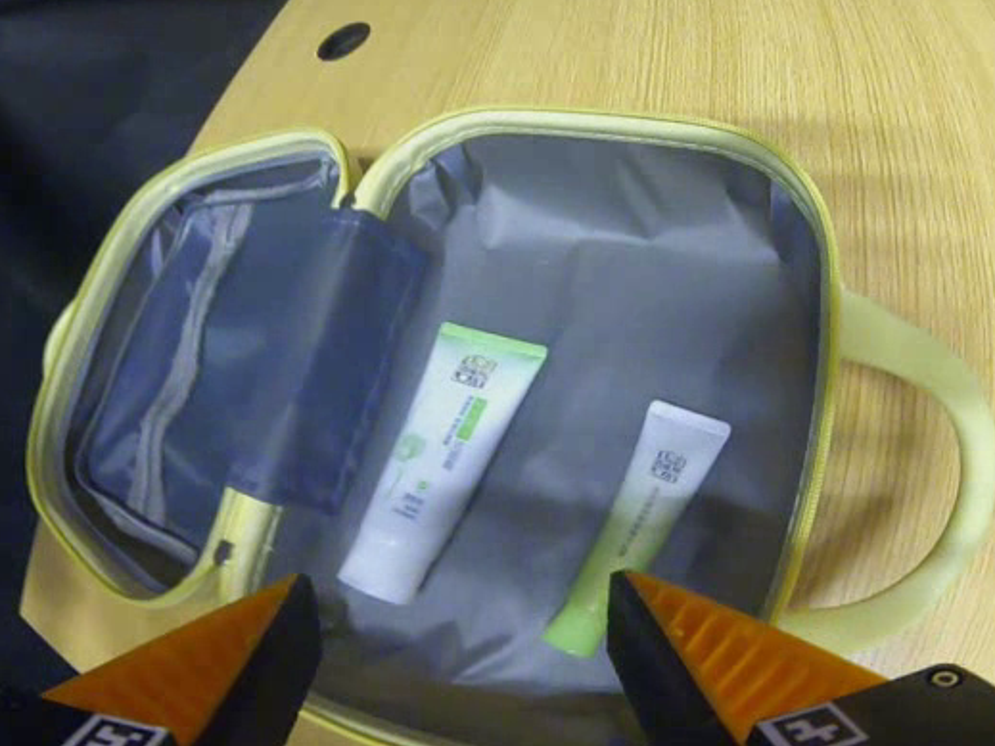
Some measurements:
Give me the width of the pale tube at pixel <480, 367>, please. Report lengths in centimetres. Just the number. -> 4.2
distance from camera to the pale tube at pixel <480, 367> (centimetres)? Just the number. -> 28.9
